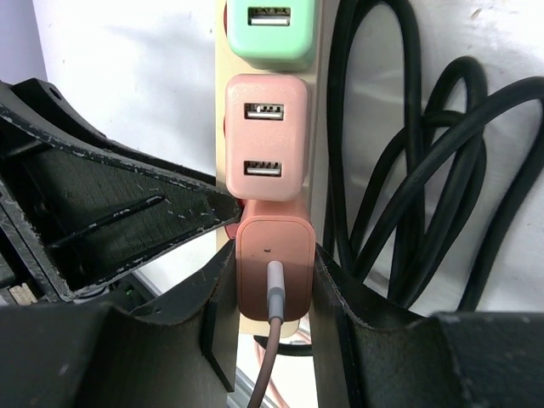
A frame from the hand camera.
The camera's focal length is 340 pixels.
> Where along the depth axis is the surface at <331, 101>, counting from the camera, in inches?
6.4 inches.
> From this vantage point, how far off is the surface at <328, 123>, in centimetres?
16.9 centimetres.
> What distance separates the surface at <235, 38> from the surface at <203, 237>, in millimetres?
226 millimetres.
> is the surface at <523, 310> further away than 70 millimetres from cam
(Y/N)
Y.
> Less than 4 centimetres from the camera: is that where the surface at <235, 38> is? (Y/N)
N.
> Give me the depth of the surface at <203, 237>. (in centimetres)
30.5 centimetres.
